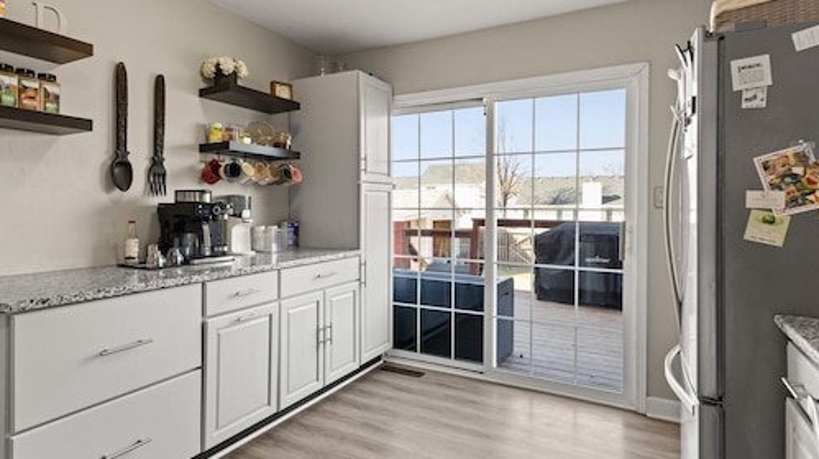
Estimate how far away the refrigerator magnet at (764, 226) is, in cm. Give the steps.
Edges: (746, 223), (787, 232)
Physical size ≈ 12.1 cm
Apparent size = √((787 - 746)² + (232 - 223)²) = 42 px
Focal length ≈ 460 px
Depth = focal length · physical size / apparent size = 460 · 12.1 / 42 = 132.5 cm
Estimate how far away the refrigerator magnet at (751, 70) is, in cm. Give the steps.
Edges: (731, 76), (771, 69)
Physical size ≈ 11.8 cm
Apparent size = √((771 - 731)² + (76 - 69)²) = 41 px
Depth = focal length · physical size / apparent size = 460 · 11.8 / 41 = 132.4 cm
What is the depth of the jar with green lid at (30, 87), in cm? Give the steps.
Edges: (28, 69), (29, 110)
Physical size ≈ 17.0 cm
Apparent size = √((29 - 28)² + (110 - 69)²) = 41 px
Depth = focal length · physical size / apparent size = 460 · 17.0 / 41 = 190.7 cm
